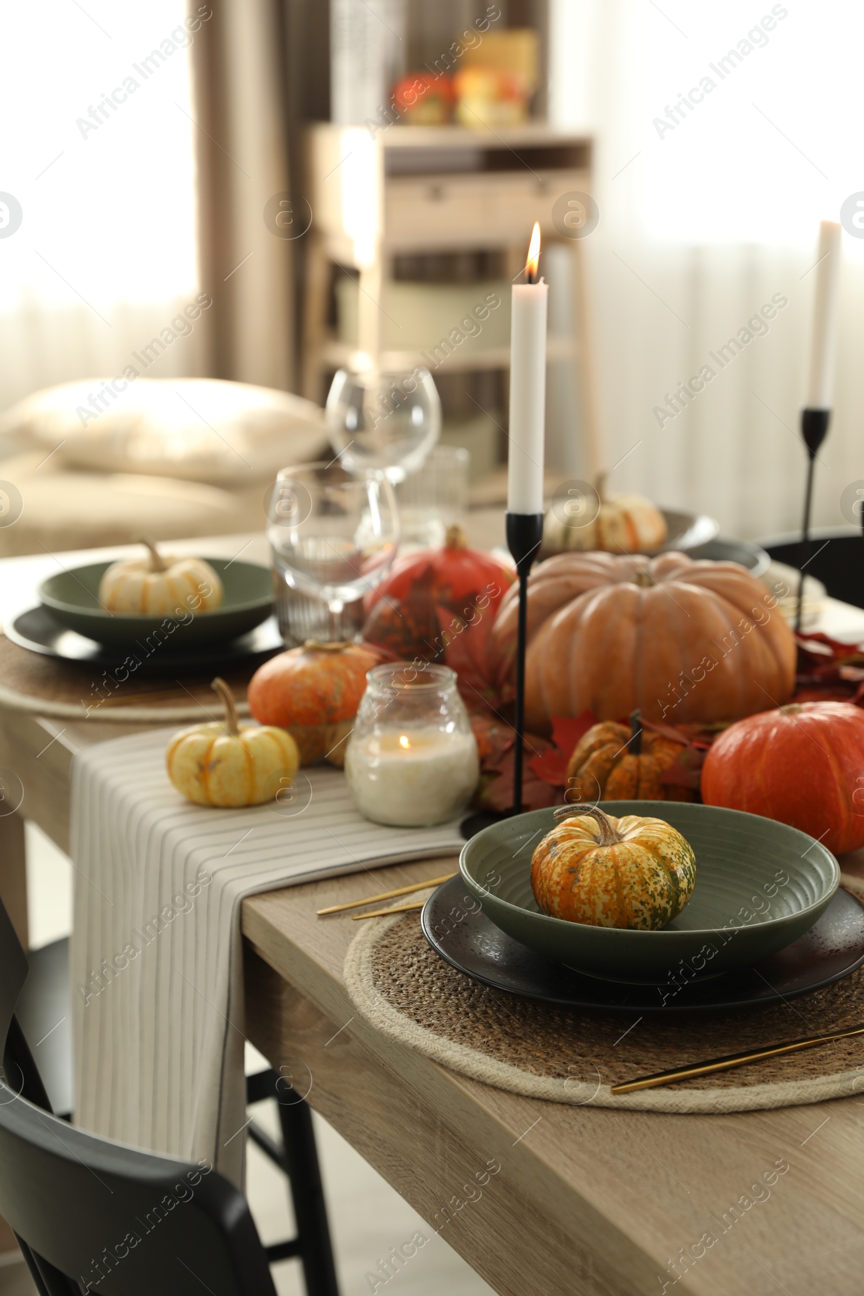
Query: Is the black metal candlestick holder at pixel (522, 558) less than 6.5 feet out from the lens? (yes/no)
Result: Yes
Query: distance camera the green ceramic bowl at pixel (715, 918)
Give it in feet.
Result: 3.9
Query: How far from the camera would you say the red-orange pumpkin at pixel (645, 639) is, in feet?
Result: 4.7
Query: Check whether the distance from the camera to the lit white taper candle at pixel (527, 387) is below 2 feet. (yes/no)
Result: No
Query: Is the wine glass at pixel (328, 547) out past 9.6 feet from the camera? (yes/no)
Result: No
